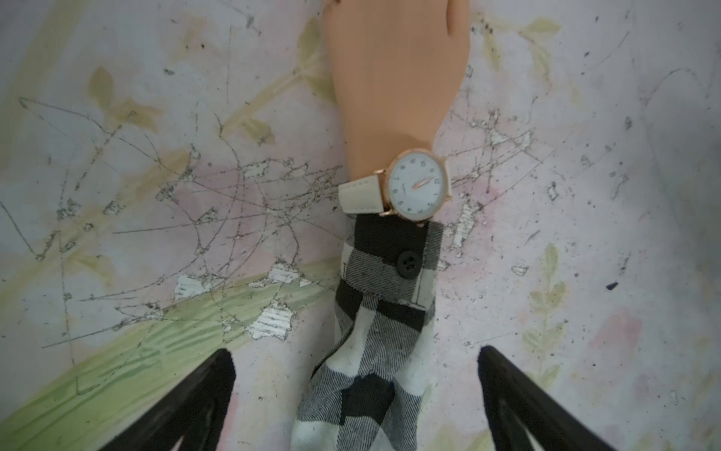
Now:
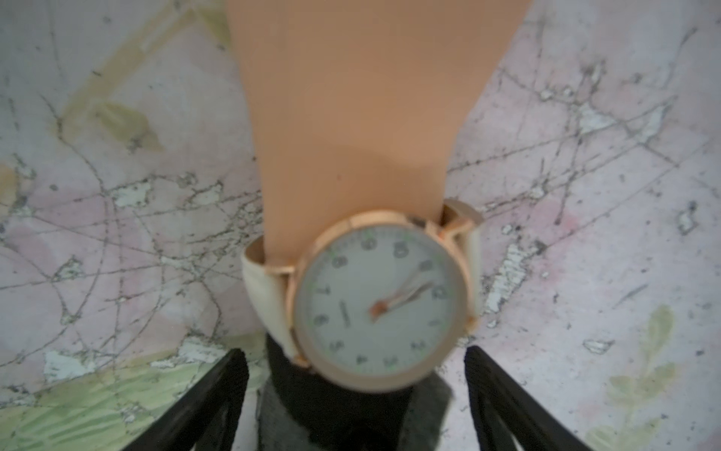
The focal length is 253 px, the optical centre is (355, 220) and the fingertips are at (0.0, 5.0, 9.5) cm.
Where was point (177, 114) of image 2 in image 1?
[287, 125]
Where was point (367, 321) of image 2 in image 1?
[411, 192]
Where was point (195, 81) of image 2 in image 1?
[299, 109]
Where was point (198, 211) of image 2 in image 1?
[292, 180]
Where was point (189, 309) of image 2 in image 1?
[279, 244]
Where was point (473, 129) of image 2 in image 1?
[439, 140]
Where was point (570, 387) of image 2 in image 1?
[508, 300]
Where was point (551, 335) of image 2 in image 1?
[493, 262]
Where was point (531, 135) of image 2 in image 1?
[468, 144]
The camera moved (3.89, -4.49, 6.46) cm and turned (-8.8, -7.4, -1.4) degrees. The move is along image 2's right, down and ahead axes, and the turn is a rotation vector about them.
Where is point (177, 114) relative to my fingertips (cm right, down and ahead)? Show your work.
Match in image 1: (287, 125)
Lens distortion: small
With the camera's turn undone = (287, 125) rotated by (8.8, 7.4, 1.4) degrees = (320, 79)
Parallax in x = 320 - 177 = 143 px
Pixels from centre = 320 - 355 = -35 px
Depth = (focal length * move right - pixels from centre * move ahead) / parallax = (253 * 3.89 - (-35) * 6.46) / 143 = (984.17 - (-226.1)) / 143 = 1210.27 / 143 = 8.5 cm
Right of the camera ≈ -6.0 cm
Down from the camera ≈ -3.3 cm
From the fingertips = (right, down, depth) - fingertips = (-6.0, -3.3, 8.5) - (0.0, 5.0, 9.5) = (-6.0, -8.3, -1.0) cm
Between the fingers? no
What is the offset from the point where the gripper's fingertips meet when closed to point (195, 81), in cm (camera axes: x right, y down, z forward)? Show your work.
Match in image 1: (299, 109)
Lens distortion: small
With the camera's turn undone = (299, 109) rotated by (8.8, 7.4, 1.4) degrees = (333, 61)
Parallax in x = 333 - 195 = 138 px
Pixels from centre = 333 - 355 = -22 px
Depth = (focal length * move right - pixels from centre * move ahead) / parallax = (253 * 3.89 - (-22) * 6.46) / 138 = (984.17 - (-142.12)) / 138 = 1126.29 / 138 = 8.2 cm
Right of the camera ≈ -5.2 cm
Down from the camera ≈ -4.2 cm
From the fingertips = (right, down, depth) - fingertips = (-5.2, -4.2, 8.2) - (0.0, 5.0, 9.5) = (-5.2, -9.2, -1.3) cm
Between the fingers? no
